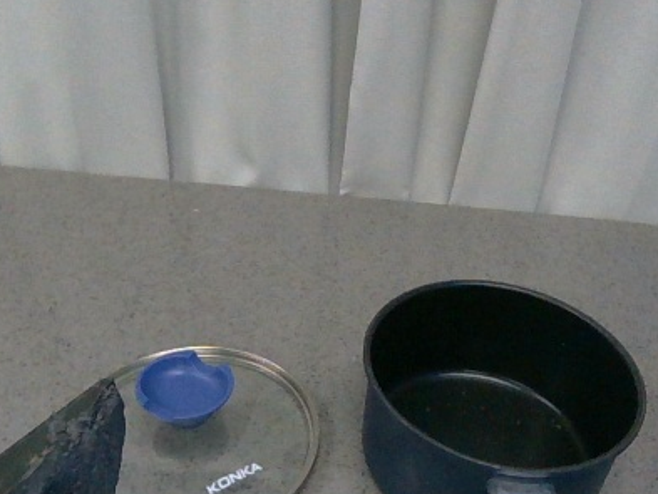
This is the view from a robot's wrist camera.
<question>Which sits further from the lens, pixel (x=303, y=360) or pixel (x=419, y=183)? Use a full sentence.</question>
<answer>Of pixel (x=419, y=183) and pixel (x=303, y=360), the one with the larger depth is pixel (x=419, y=183).</answer>
<question>Compute the depth of the pot seen at (x=506, y=399) in camera coordinates. Use a full sentence.</question>
<answer>The pot seen at (x=506, y=399) is at a depth of 479mm.</answer>
<question>Estimate the real-world distance between the pot seen at (x=506, y=399) and pixel (x=419, y=183). Use a full sentence.</question>
<answer>Pixel (x=419, y=183) lies at a distance from the pot seen at (x=506, y=399) of about 331mm.</answer>
<question>Tell me the distance from the viewpoint to pixel (x=504, y=216). Use a full sentence.</question>
<answer>The camera sees pixel (x=504, y=216) at a depth of 741mm.</answer>
<question>What's nearer the camera in this picture, pixel (x=444, y=240) or pixel (x=565, y=324)? Use a full sentence.</question>
<answer>The nearer to the camera, of pixel (x=444, y=240) and pixel (x=565, y=324), is pixel (x=565, y=324).</answer>
<question>Quick one: depth of pixel (x=174, y=143)? Use a full sentence.</question>
<answer>Pixel (x=174, y=143) has a depth from the camera of 764mm.</answer>
<question>Please tell me the depth of pixel (x=478, y=248) as seen from the camera. Use a full sentence.</question>
<answer>The depth of pixel (x=478, y=248) is 681mm.</answer>
